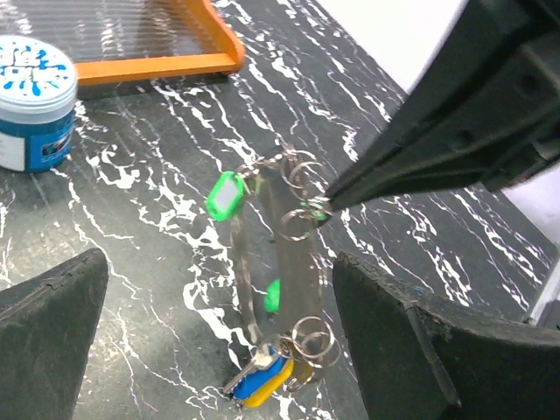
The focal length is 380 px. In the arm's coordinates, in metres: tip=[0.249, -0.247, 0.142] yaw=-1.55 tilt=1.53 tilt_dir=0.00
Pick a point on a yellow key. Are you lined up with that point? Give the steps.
Yellow key: pixel (254, 402)
Going straight down, the gripper lands at: (142, 350)
Offset right in the picture ≈ 0.071 m
Offset up in the picture ≈ -0.027 m
Picture right, in the arm's axes = (cos(yaw), sin(yaw)) = (cos(-1.55), sin(-1.55)) = (0.021, -1.000)
Picture up, in the arm's axes = (-sin(yaw), cos(yaw)) = (1.000, 0.021)
Move = offset right × picture right + offset up × picture up = 0.071 × (0.021, -1.000) + (-0.027) × (1.000, 0.021) = (-0.026, -0.072) m
Target = tip + move = (0.249, -0.247) + (-0.026, -0.072) = (0.223, -0.319) m
Distance to move = √((-0.026)² + (-0.072)²) = 0.077 m
Lined up (within 0.02 m)? 0.077 ≥ 0.02, so no
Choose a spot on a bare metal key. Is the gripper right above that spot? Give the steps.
Bare metal key: pixel (263, 359)
Going straight down, the gripper lands at: (142, 350)
Offset right in the picture ≈ 0.064 m
Offset up in the picture ≈ -0.009 m
Picture right, in the arm's axes = (cos(yaw), sin(yaw)) = (cos(-1.55), sin(-1.55)) = (0.021, -1.000)
Picture up, in the arm's axes = (-sin(yaw), cos(yaw)) = (1.000, 0.021)
Move = offset right × picture right + offset up × picture up = 0.064 × (0.021, -1.000) + (-0.009) × (1.000, 0.021) = (-0.008, -0.064) m
Target = tip + move = (0.249, -0.247) + (-0.008, -0.064) = (0.241, -0.311) m
Distance to move = √((-0.008)² + (-0.064)²) = 0.064 m
Lined up (within 0.02 m)? 0.064 ≥ 0.02, so no
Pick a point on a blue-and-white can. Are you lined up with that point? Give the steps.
Blue-and-white can: pixel (22, 73)
Going straight down, the gripper lands at: (142, 350)
Offset right in the picture ≈ -0.113 m
Offset up in the picture ≈ 0.137 m
Picture right, in the arm's axes = (cos(yaw), sin(yaw)) = (cos(-1.55), sin(-1.55)) = (0.021, -1.000)
Picture up, in the arm's axes = (-sin(yaw), cos(yaw)) = (1.000, 0.021)
Move = offset right × picture right + offset up × picture up = -0.113 × (0.021, -1.000) + 0.137 × (1.000, 0.021) = (0.135, 0.116) m
Target = tip + move = (0.249, -0.247) + (0.135, 0.116) = (0.384, -0.131) m
Distance to move = √(0.135² + 0.116²) = 0.178 m
Lined up (within 0.02 m)? 0.178 ≥ 0.02, so no
